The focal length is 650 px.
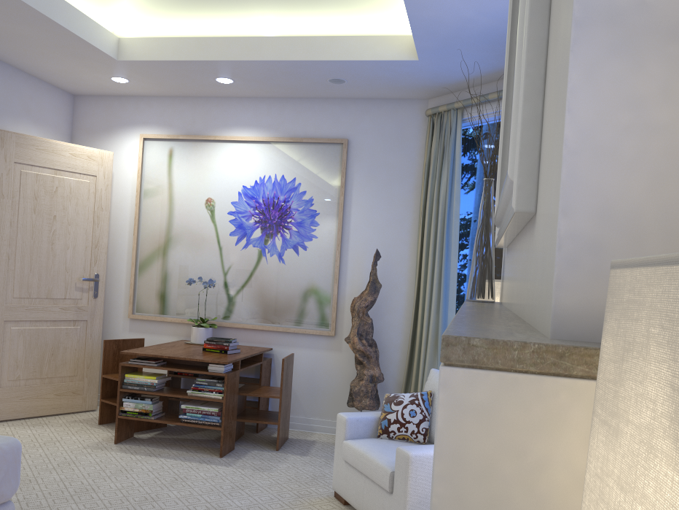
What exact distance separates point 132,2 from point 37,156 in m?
1.30

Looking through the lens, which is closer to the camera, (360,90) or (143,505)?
(143,505)

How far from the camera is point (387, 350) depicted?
4705mm

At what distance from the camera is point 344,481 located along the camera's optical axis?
325 centimetres

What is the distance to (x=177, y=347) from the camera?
14.9 feet

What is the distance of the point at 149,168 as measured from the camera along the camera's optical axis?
5.15 metres

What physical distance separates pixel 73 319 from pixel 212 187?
56.6 inches

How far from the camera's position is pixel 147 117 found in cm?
519

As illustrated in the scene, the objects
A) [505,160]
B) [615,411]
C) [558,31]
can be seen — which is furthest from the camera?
[505,160]

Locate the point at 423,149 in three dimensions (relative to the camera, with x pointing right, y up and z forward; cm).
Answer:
(61, 76, 472)

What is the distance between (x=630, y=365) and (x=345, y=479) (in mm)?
3057

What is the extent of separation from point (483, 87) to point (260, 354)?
7.87ft

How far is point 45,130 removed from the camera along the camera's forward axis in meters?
5.00

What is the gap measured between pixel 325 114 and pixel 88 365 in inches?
104

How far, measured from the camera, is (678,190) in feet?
1.98

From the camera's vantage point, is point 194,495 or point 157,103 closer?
point 194,495

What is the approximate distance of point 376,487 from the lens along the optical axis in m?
2.94

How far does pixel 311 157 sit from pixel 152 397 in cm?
206

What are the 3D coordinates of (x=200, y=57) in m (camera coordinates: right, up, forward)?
(-0.89, 1.27, 4.21)

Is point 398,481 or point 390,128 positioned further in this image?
point 390,128

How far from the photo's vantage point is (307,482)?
3.61 metres

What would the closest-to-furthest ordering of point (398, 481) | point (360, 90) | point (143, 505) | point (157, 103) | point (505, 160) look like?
point (505, 160) < point (398, 481) < point (143, 505) < point (360, 90) < point (157, 103)

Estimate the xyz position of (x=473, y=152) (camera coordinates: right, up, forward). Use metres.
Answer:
(0.92, 0.69, 4.42)
